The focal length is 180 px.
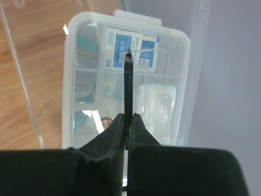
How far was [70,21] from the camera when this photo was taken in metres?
0.184

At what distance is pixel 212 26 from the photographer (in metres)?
0.336

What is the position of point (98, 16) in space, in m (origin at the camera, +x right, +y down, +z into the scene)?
(-0.034, -0.089, 0.190)

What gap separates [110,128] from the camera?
0.107 meters

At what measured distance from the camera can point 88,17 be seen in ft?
0.609

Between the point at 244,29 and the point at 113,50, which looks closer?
the point at 113,50

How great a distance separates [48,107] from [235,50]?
0.340 metres

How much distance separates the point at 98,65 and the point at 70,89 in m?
0.044

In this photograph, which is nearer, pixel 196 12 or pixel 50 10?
pixel 50 10

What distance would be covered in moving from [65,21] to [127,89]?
0.764ft

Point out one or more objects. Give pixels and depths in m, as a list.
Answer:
- tub (69, 101): 0.196 m

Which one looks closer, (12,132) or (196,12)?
(12,132)

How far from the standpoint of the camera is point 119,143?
87 millimetres

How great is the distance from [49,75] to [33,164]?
296mm

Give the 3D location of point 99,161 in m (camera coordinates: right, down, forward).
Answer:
(-0.008, 0.016, 0.044)

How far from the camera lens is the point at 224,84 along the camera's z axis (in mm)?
313

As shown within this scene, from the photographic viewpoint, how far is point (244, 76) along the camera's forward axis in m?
0.284

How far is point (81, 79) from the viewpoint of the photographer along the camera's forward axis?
20.7cm
